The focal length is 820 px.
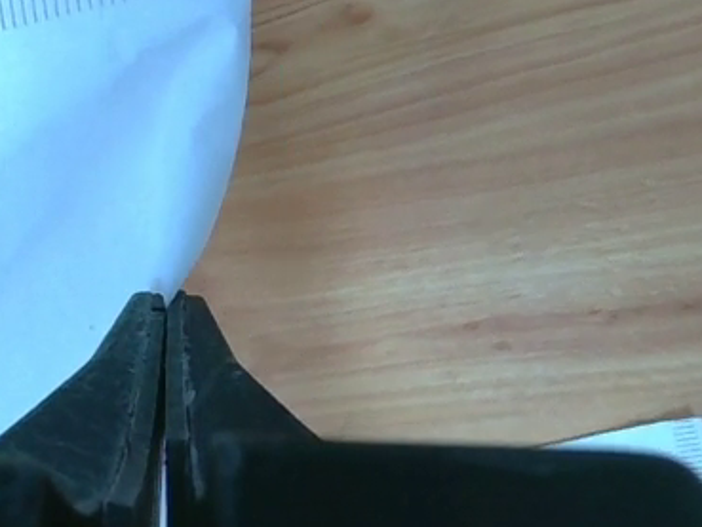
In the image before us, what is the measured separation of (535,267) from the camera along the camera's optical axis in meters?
0.29

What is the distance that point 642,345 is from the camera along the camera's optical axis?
28.9 cm

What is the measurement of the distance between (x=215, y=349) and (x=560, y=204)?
0.20 m

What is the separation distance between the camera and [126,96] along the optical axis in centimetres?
12.9

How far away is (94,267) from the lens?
14.2cm

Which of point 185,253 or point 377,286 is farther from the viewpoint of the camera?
point 377,286

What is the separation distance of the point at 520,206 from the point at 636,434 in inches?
3.19

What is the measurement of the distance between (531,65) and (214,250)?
12.1 cm

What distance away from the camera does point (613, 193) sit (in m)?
0.28

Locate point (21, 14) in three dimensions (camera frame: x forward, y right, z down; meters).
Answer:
(0.123, -0.053, -0.040)

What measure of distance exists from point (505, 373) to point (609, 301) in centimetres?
4.0

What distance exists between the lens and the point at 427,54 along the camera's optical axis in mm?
280

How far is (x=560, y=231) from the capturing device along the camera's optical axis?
11.23 inches

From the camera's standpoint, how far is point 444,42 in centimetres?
28.0

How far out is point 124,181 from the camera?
136mm

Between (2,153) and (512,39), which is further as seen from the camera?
(512,39)

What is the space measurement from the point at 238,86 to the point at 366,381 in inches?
6.89

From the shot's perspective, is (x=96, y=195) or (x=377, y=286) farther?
(x=377, y=286)

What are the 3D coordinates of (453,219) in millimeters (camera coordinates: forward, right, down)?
(285, 32, -15)

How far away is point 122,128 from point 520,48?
0.592 ft

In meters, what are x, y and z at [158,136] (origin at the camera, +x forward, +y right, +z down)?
(0.133, -0.032, -0.021)
